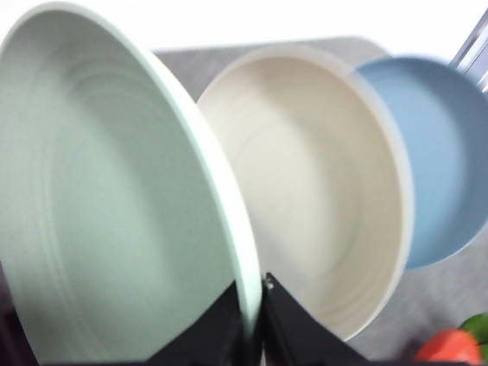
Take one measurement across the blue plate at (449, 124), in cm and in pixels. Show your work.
True size ~ 17.0 cm
Edges: (421, 59), (467, 242)
Apparent size = sqrt((467 - 421)**2 + (242 - 59)**2) = 189 px
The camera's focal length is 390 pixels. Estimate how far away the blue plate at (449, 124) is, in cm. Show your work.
Depth = focal length * true size / apparent size = 390 * 17.0 / 189 = 35.1 cm
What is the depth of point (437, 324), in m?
0.40
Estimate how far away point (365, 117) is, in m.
0.22
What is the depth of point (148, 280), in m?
0.18
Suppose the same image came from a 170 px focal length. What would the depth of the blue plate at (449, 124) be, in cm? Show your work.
Depth = focal length * true size / apparent size = 170 * 17.0 / 189 = 15.3 cm
